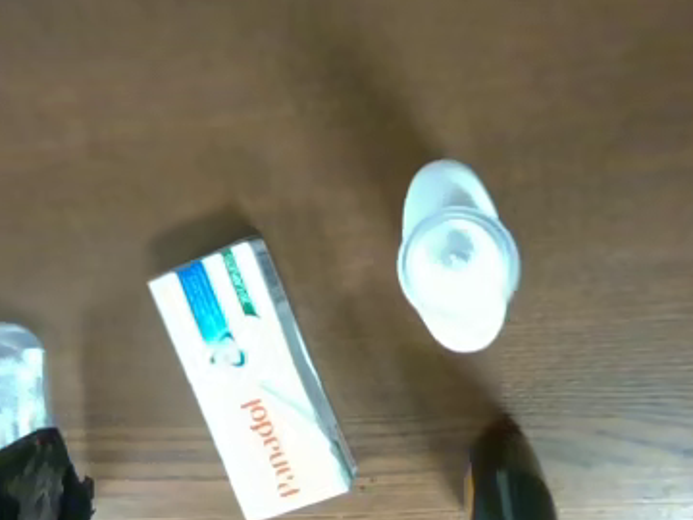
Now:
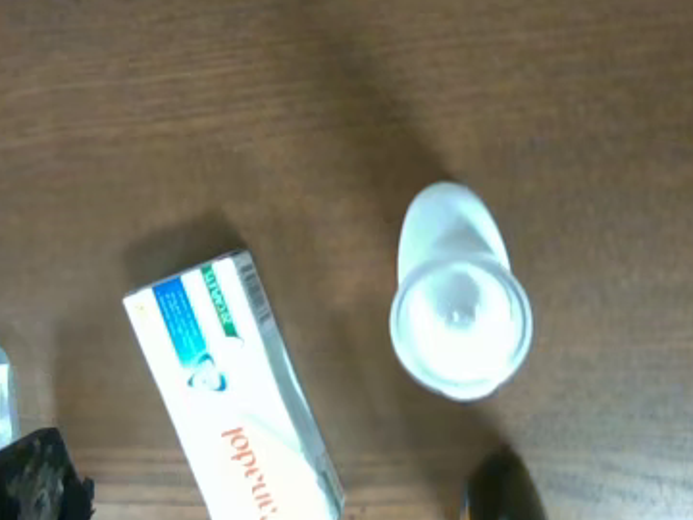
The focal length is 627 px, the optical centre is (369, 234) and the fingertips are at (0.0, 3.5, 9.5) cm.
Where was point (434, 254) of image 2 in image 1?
[434, 212]
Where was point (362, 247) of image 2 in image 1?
[368, 234]
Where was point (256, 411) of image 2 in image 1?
[274, 384]
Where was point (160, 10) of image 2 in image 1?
[176, 23]
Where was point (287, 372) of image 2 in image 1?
[301, 350]
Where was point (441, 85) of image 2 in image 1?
[437, 83]
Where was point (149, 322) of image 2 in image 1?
[173, 304]
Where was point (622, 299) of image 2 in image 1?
[609, 276]
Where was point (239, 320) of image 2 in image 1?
[257, 300]
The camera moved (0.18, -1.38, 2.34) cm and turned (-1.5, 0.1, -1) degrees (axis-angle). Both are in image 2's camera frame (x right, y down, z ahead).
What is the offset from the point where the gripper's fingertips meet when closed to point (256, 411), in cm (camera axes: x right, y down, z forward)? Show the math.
Same point in image 1: (274, 384)
Lens distortion: small
Corrected for the turn = (274, 384) rotated by (1.5, -0.1, 1) degrees = (271, 365)
Shift in y = 365 - 411 = -46 px
Pixels from centre = 365 - 234 = 131 px
Depth = (focal length * move down - pixels from centre * move ahead) / shift = (627 * (-1.38) - 131 * 2.34) / (-46) = (-865.26 - 306.54) / (-46) = -1171.8 / (-46) = 25.5 cm
Right of the camera = (x - centre x) * depth / focal length = (256 - 369) * 25.5 / 627 = -4.6 cm
Down from the camera = (y - centre y) * depth / focal length = (411 - 234) * 25.5 / 627 = 7.2 cm
Offset = (right, down, depth) - fingertips = (-4.6, 7.2, 25.5) - (0.0, 3.5, 9.5) = (-4.6, 3.7, 16.0) cm
Is that point where the fingertips would close? no
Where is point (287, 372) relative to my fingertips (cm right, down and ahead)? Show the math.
Same point in image 1: (301, 350)
Lens distortion: small
Corrected for the turn = (301, 350) rotated by (1.5, -0.1, 1) degrees = (298, 332)
Shift in y = 332 - 372 = -40 px
Pixels from centre = 332 - 234 = 98 px
Depth = (focal length * move down - pixels from centre * move ahead) / shift = (627 * (-1.38) - 98 * 2.34) / (-40) = (-865.26 - 229.32) / (-40) = -1094.58 / (-40) = 27.4 cm
Right of the camera = (x - centre x) * depth / focal length = (287 - 369) * 27.4 / 627 = -3.6 cm
Down from the camera = (y - centre y) * depth / focal length = (372 - 234) * 27.4 / 627 = 6.0 cm
Offset = (right, down, depth) - fingertips = (-3.6, 6.0, 27.4) - (0.0, 3.5, 9.5) = (-3.6, 2.5, 17.9) cm
Is that point where the fingertips would close? no
